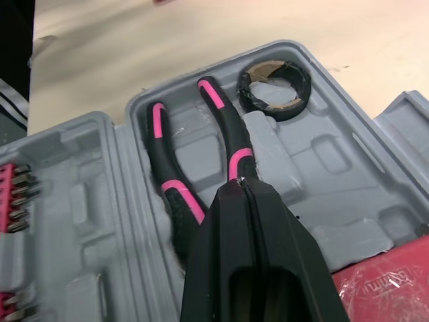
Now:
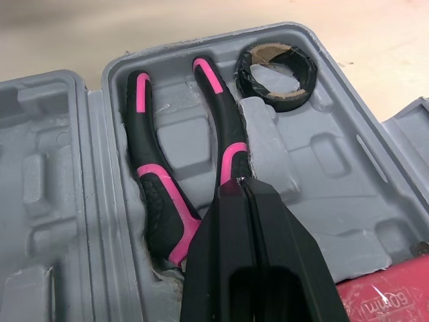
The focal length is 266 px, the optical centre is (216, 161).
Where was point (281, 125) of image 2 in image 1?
[283, 132]
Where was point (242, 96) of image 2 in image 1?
[245, 112]
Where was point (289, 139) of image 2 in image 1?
[291, 145]
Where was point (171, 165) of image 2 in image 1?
[190, 179]
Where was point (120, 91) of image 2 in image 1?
[141, 122]
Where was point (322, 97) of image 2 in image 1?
[318, 102]
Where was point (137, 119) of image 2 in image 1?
[156, 144]
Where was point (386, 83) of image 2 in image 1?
[382, 80]
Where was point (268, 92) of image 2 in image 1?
[267, 105]
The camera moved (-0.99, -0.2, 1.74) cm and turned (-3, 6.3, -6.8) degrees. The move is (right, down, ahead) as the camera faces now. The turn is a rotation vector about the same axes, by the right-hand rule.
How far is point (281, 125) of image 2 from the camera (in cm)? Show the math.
In image 1: (283, 132)
Lens distortion: small
Corrected for the turn = (283, 132) rotated by (3, -6.3, 6.8) degrees = (257, 125)
Shift in x = 257 - 281 = -24 px
Pixels from centre = 257 - 216 = 41 px
Depth = (focal length × move right - pixels from centre × move ahead) / shift = (266 × (-0.99) - 41 × 1.74) / (-24) = (-263.34 - 71.34) / (-24) = -334.68 / (-24) = 13.9 cm
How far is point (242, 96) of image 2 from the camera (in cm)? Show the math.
In image 1: (245, 112)
Lens distortion: small
Corrected for the turn = (245, 112) rotated by (3, -6.3, 6.8) degrees = (222, 100)
Shift in x = 222 - 242 = -20 px
Pixels from centre = 222 - 216 = 6 px
Depth = (focal length × move right - pixels from centre × move ahead) / shift = (266 × (-0.99) - 6 × 1.74) / (-20) = (-263.34 - 10.44) / (-20) = -273.78 / (-20) = 13.7 cm
